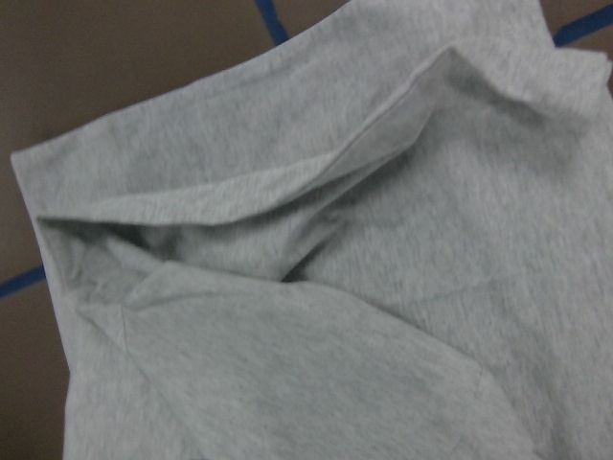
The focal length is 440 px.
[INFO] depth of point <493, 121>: 23 cm
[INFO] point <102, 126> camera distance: 28 cm
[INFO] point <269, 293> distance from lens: 22 cm
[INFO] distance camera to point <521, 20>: 23 cm
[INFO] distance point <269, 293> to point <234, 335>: 3 cm
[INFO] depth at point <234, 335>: 23 cm
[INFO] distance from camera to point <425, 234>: 23 cm
